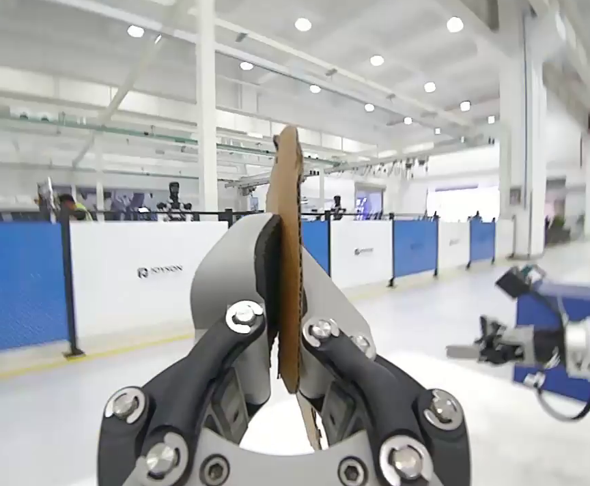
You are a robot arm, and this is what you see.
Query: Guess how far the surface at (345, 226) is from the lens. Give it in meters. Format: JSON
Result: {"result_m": 4.291}
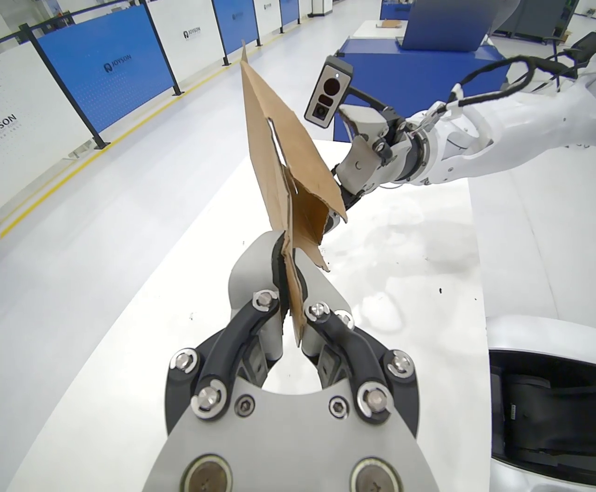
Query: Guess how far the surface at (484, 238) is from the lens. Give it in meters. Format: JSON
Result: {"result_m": 1.200}
